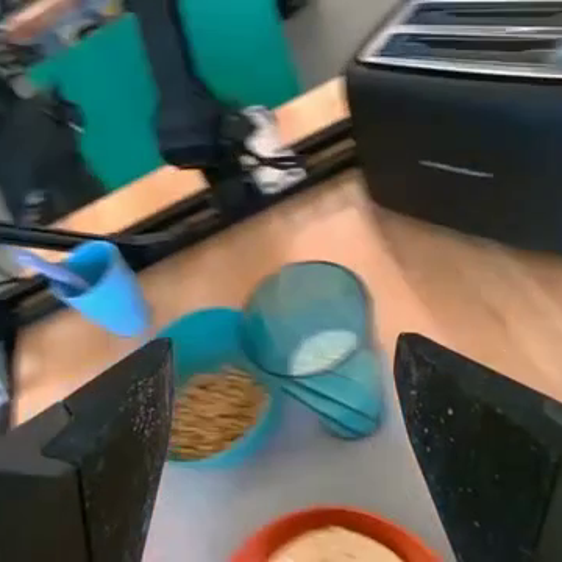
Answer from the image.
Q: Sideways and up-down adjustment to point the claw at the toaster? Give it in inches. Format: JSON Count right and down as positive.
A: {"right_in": 7.5, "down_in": -2.2}
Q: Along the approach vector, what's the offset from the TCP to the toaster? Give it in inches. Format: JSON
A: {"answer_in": 11.4}
